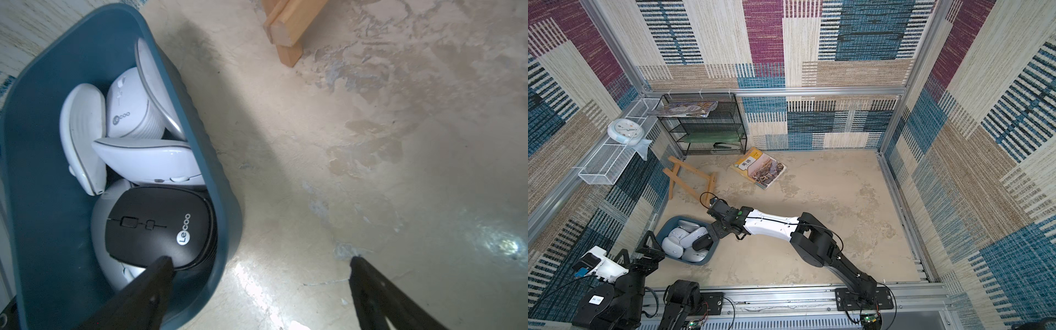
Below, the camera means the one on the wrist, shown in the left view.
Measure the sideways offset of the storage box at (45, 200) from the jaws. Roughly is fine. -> Roughly 20 centimeters to the left.
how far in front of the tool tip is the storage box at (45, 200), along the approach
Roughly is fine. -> Still 7 centimeters.
